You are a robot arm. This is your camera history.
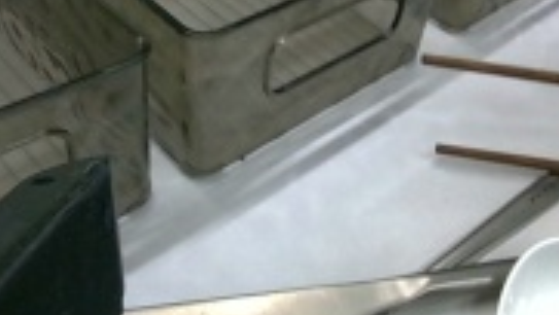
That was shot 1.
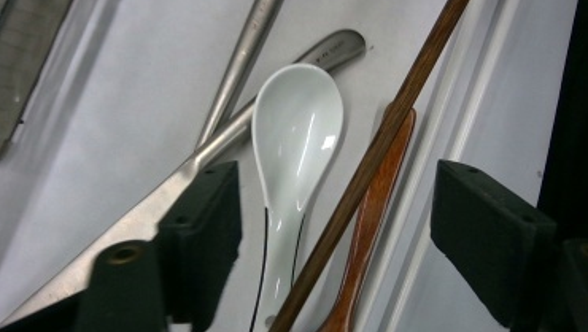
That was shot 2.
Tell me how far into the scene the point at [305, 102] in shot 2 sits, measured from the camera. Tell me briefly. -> Roughly 16.1 centimeters.
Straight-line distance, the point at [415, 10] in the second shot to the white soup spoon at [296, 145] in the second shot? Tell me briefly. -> Looks like 10.1 centimeters.
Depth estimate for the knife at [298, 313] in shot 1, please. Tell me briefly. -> 23.0 centimeters or so.
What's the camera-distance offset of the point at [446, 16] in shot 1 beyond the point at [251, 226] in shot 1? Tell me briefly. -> Just about 10.5 centimeters.
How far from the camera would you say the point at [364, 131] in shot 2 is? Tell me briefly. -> 17.4 centimeters.
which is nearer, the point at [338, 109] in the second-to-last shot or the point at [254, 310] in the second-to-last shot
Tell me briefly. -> The point at [254, 310] in the second-to-last shot is nearer the lens.
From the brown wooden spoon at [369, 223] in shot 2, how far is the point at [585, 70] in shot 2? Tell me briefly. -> Estimated: 18.4 centimeters.
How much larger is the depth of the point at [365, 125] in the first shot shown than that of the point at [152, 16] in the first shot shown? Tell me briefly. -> Around 7.6 centimeters, I think.
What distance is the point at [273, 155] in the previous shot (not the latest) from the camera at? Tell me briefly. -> That's 30.1 centimeters.
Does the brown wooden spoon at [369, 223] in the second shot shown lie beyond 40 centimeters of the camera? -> no
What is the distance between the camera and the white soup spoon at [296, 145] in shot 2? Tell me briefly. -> About 16.3 centimeters from the camera.
